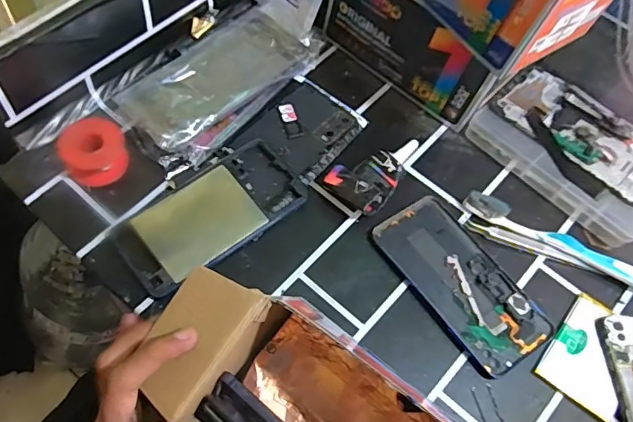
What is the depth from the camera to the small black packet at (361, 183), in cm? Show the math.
Edges: (341, 202), (391, 152)
Real span across the line of sight ≈ 6.1 cm
Span in the image = sqrt((391 - 341)^2 + (202 - 152)^2) = 71 px
Focal length ≈ 490 px
Depth = focal length * real span / span in the image = 490 * 6.1 / 71 = 42.1 cm
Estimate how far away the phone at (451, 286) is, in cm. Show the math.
Edges: (399, 210), (524, 358)
Real span across the line of sight ≈ 16.1 cm
Span in the image = sqrt((524 - 399)^2 + (358 - 210)^2) = 194 px
Depth = focal length * real span / span in the image = 490 * 16.1 / 194 = 40.7 cm
